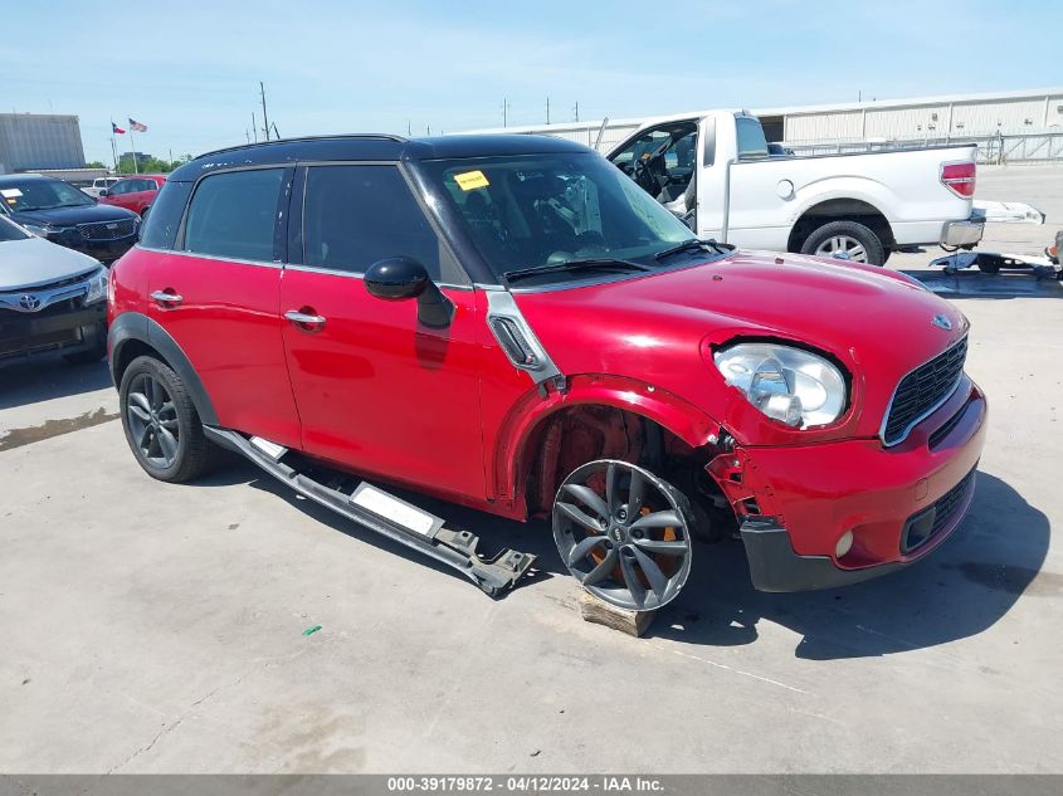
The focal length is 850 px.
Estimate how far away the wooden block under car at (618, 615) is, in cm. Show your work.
Endpoints: (578, 601), (650, 625)
Physical span ≈ 29.0 cm
Span in pixels = √((650 − 578)² + (625 − 601)²) = 76 px
Depth = focal length × physical span / span in pixels = 850 × 29.0 / 76 = 324.3 cm
